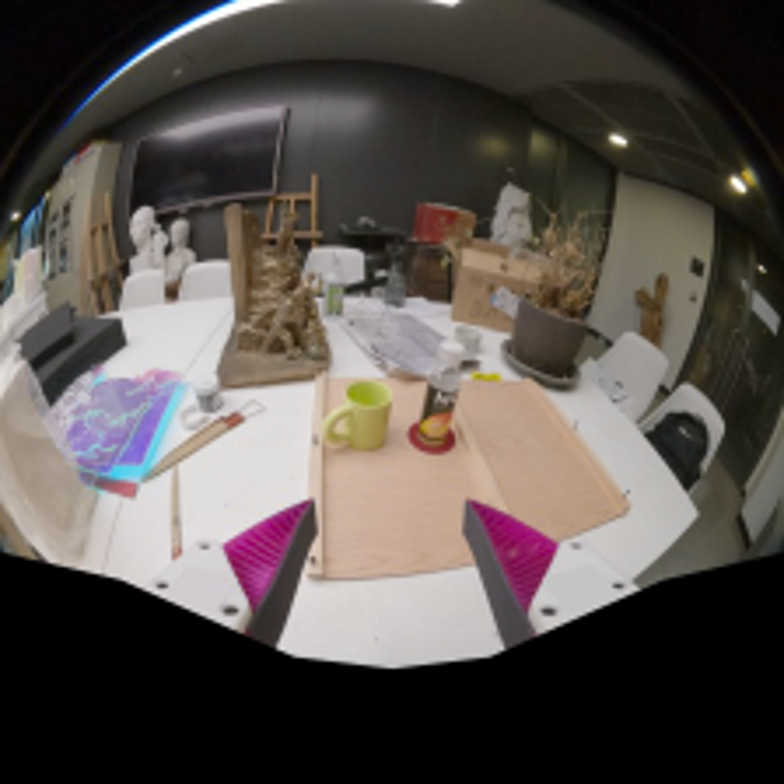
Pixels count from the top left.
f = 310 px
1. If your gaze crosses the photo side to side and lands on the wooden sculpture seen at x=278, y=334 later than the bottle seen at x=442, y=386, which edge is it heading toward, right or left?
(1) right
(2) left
2
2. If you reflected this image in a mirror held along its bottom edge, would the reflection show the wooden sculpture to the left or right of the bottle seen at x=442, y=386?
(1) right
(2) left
2
